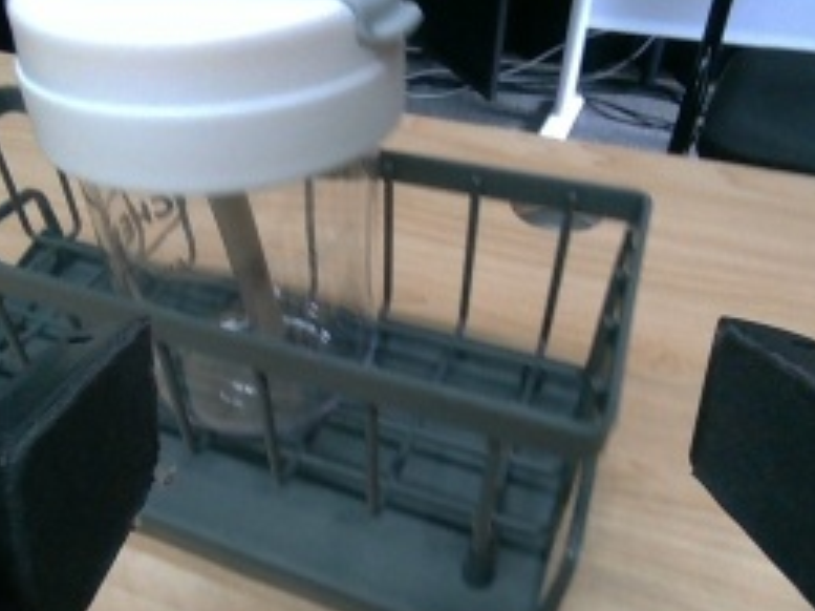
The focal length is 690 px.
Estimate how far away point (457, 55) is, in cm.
162.4
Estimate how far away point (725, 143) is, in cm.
80.7
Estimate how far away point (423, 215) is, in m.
0.369
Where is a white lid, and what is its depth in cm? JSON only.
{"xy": [212, 55], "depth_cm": 11.8}
